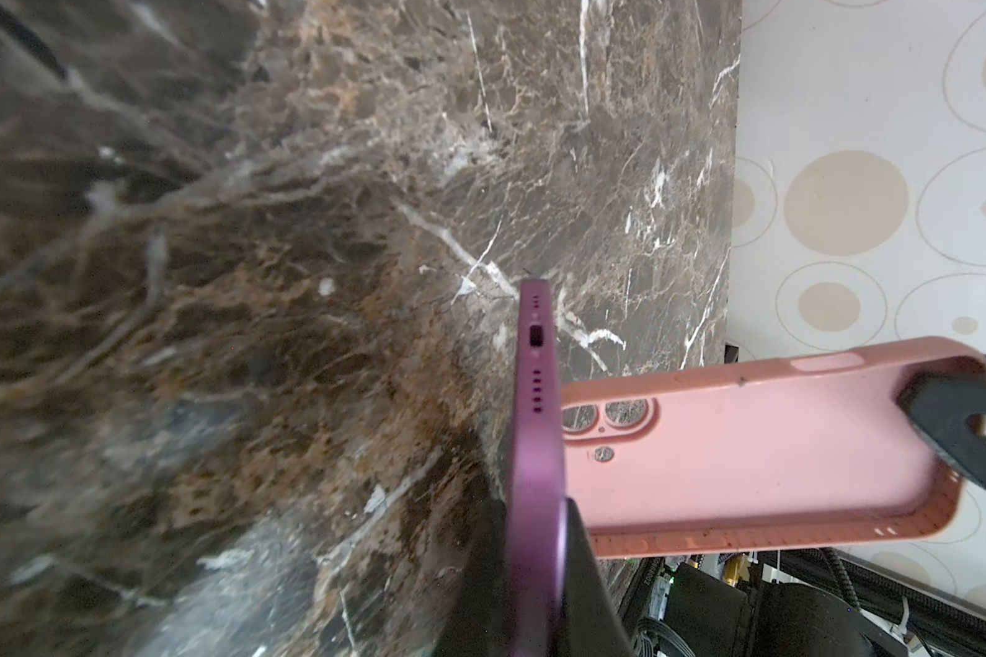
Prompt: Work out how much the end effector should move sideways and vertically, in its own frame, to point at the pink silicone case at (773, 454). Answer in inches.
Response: Move 3.6 in to the right and 1.2 in down.

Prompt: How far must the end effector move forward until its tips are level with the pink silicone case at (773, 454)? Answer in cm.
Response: About 4.7 cm, forward only.

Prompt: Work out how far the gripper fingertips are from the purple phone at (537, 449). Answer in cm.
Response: Around 3.5 cm, I'd say.

